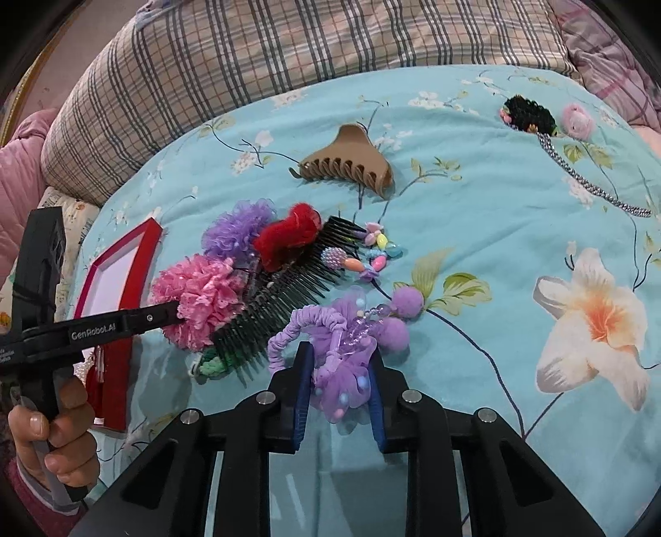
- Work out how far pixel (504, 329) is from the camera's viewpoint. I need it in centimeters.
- About 10.9 cm.
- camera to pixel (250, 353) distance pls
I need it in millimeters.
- About 166 mm.
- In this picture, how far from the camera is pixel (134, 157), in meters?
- Looks like 0.390 m.
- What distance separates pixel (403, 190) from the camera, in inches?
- Pixel (403, 190) sits about 7.4 in away.
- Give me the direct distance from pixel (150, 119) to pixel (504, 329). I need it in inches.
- 24.6 in
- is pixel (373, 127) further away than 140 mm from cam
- Yes.
